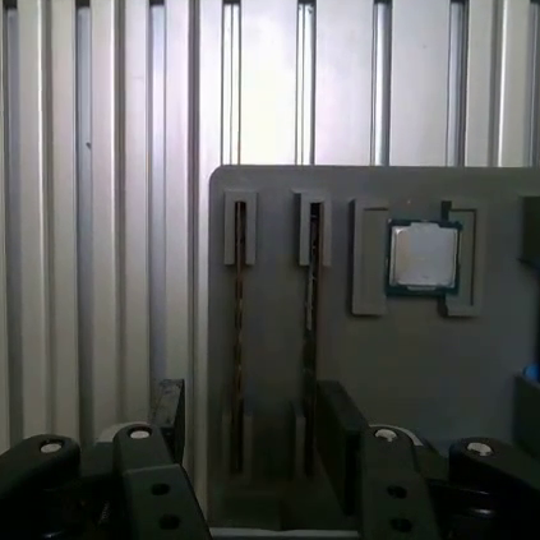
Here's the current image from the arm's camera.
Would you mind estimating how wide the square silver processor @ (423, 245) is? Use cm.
about 3.3 centimetres
